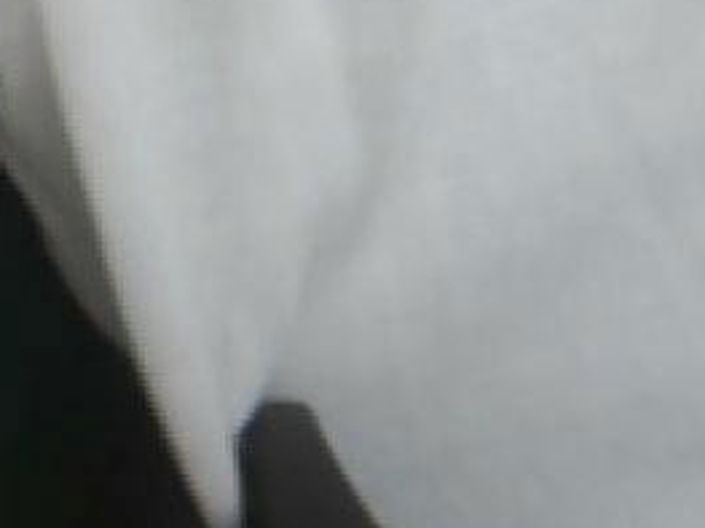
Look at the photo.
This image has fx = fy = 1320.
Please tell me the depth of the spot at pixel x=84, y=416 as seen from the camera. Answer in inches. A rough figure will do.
5 inches
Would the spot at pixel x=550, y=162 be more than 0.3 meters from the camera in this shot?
No
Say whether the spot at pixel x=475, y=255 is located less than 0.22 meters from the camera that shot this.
Yes
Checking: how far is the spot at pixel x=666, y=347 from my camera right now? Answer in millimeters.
132 millimeters
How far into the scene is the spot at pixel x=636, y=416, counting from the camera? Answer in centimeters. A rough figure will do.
13 centimeters
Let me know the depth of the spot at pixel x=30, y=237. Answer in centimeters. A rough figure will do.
12 centimeters
